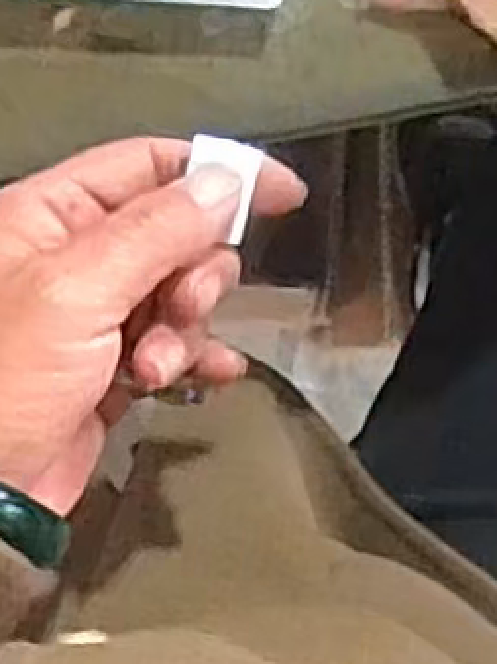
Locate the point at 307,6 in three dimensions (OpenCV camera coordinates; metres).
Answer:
(0.019, -0.104, 0.360)

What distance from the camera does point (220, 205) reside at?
0.987ft

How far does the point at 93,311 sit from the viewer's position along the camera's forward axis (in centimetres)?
27.7

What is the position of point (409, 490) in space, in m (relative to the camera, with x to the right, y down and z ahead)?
(0.068, 0.067, 0.486)

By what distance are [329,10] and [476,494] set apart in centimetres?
20.4

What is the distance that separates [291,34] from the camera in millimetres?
360

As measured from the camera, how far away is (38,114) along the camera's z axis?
0.356m

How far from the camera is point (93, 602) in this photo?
15.15 inches

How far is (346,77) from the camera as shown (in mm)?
360

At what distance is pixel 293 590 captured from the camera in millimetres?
371

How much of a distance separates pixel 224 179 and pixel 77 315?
5.7 centimetres

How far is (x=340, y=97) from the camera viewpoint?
35.9 centimetres

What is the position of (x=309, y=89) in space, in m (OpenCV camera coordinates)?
(0.019, -0.077, 0.359)

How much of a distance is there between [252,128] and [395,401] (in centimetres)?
18.8

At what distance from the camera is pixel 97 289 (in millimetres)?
278

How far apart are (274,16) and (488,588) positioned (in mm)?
223
